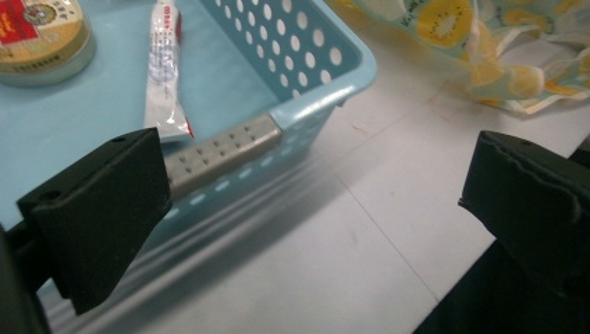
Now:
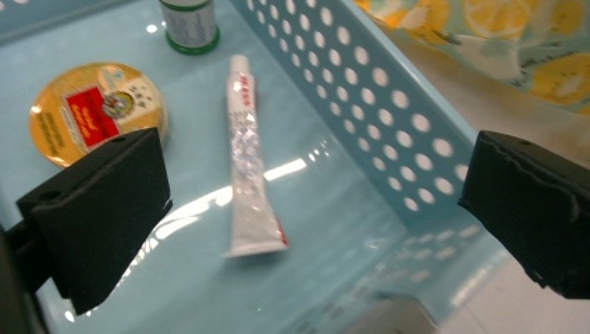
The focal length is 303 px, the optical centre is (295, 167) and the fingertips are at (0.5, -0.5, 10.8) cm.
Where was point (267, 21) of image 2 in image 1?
out of view
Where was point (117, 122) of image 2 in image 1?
[36, 27]
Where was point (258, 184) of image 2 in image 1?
[171, 88]
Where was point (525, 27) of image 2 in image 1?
out of view
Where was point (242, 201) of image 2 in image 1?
[155, 101]
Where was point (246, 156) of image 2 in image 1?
[163, 67]
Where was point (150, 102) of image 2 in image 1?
[73, 15]
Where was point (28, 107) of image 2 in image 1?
out of view
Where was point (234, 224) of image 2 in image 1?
[145, 121]
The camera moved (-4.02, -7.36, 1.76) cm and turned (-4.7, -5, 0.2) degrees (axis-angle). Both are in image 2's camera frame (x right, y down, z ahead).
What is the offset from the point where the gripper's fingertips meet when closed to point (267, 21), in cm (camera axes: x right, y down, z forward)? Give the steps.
In image 1: out of view, so can't triangulate
Estimated depth ≈ 21.1 cm
Right of the camera = (x − centre x) × depth / focal length = (267 − 295) × 21.1 / 303 = -1.9 cm
Down from the camera = (y − centre y) × depth / focal length = (21 − 167) × 21.1 / 303 = -10.2 cm
Offset = (right, down, depth) − fingertips = (-1.9, -10.2, 21.1) − (0.5, -0.5, 10.8) = (-2.4, -9.7, 10.3) cm
Between the fingers? no
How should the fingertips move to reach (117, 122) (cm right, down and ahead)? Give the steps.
In image 1: (36, 27)
Lens distortion: small
Corrected for the turn = (36, 27) rotated by (4.7, 5, -0.2) degrees = (69, 7)
Parallax in y = 7 − 122 = -115 px
Pixels from centre = 7 − 167 = -160 px
Depth = (focal length × move down − pixels from centre × move ahead) / parallax = (303 × (-7.36) − (-160) × 1.76) / (-115) = (-2230.08 − (-281.6)) / (-115) = -1948.48 / (-115) = 16.9 cm
Right of the camera = (x − centre x) × depth / focal length = (117 − 295) × 16.9 / 303 = -9.9 cm
Down from the camera = (y − centre y) × depth / focal length = (122 − 167) × 16.9 / 303 = -2.5 cm
Offset = (right, down, depth) − fingertips = (-9.9, -2.5, 16.9) − (0.5, -0.5, 10.8) = (-10.4, -2.0, 6.1) cm
Between the fingers? no
